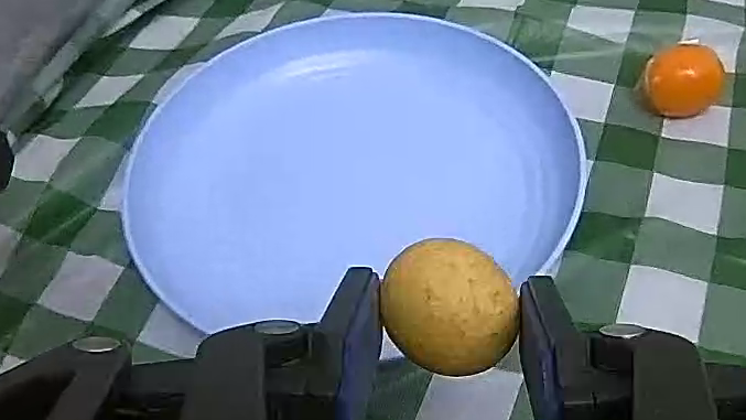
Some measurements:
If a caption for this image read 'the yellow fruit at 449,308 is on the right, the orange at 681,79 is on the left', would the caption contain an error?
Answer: yes
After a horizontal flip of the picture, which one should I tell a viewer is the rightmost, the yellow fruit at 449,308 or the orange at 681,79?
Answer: the yellow fruit
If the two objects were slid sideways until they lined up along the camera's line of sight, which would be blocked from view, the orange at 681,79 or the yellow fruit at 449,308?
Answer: the orange
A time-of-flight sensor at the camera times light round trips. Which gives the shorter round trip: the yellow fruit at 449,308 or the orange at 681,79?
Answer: the yellow fruit
